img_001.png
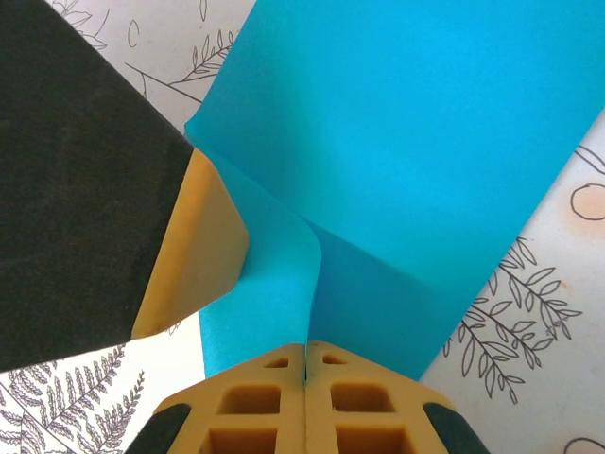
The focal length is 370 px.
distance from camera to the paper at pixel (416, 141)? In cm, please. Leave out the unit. 9.1
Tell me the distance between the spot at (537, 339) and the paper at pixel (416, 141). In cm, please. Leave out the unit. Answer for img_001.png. 5.2
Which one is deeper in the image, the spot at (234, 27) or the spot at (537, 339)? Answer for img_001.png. spot at (234, 27)
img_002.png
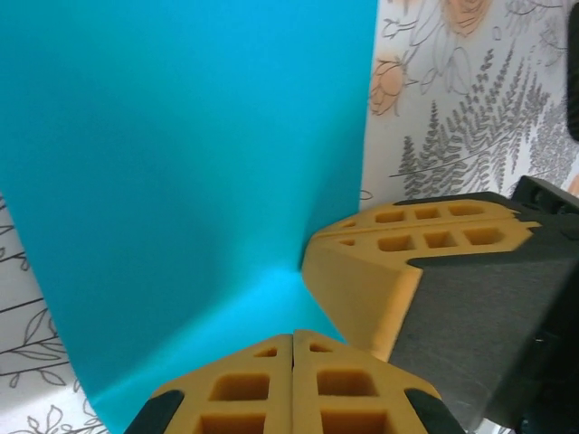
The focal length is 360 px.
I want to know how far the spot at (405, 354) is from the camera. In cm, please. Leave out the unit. 9.6
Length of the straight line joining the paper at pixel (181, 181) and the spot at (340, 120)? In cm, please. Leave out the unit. 5.3
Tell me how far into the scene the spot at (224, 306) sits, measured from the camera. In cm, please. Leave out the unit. 10.4
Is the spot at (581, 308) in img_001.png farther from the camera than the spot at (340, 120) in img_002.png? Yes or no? No
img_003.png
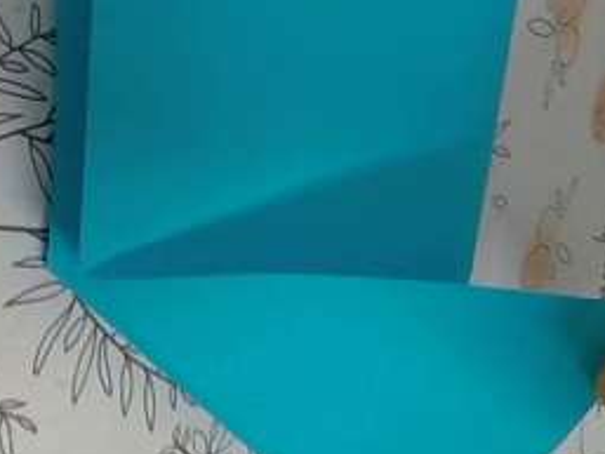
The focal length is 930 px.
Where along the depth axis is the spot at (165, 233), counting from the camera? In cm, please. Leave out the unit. 12.0
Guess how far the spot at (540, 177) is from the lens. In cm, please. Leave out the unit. 20.6
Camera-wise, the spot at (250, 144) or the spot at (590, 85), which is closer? spot at (250, 144)
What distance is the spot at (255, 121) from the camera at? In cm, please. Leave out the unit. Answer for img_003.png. 12.6
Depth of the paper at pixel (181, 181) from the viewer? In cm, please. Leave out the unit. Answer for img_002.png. 8.2
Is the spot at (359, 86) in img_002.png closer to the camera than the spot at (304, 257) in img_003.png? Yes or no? Yes
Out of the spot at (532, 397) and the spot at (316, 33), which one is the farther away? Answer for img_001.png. spot at (316, 33)
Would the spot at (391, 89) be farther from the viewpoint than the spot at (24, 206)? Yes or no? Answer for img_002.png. Yes
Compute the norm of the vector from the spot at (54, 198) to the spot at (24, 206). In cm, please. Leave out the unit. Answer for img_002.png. 0.5
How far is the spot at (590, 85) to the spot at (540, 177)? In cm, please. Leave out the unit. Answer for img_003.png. 2.6
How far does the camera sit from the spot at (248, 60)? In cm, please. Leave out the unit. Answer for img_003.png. 12.2
